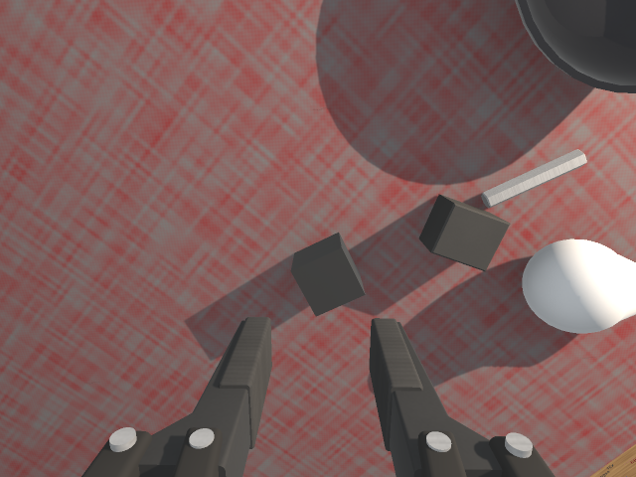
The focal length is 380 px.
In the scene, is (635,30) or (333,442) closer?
(635,30)

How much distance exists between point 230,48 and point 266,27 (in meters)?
0.02

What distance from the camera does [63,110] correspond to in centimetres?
19.6

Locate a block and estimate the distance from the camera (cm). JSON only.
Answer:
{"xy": [327, 274], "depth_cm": 19.1}

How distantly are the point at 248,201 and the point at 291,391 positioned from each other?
4.94 inches

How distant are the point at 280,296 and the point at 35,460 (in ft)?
0.70

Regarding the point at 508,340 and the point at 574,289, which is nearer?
the point at 574,289

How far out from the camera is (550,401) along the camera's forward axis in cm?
24.7

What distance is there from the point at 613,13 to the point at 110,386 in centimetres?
34.4

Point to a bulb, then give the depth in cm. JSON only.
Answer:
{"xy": [579, 286], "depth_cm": 17.6}

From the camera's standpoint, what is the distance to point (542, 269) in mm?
190

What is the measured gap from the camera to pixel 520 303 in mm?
226

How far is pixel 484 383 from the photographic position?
24.3 centimetres

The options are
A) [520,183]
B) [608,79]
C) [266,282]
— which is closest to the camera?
[608,79]

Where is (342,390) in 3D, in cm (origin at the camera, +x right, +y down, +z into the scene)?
(1.6, 9.7, 24.5)

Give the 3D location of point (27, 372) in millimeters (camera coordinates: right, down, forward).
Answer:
(-184, 85, 242)

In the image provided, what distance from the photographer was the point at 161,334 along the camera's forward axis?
0.23m

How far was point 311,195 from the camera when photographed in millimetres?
208

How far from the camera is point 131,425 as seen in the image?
0.25 m
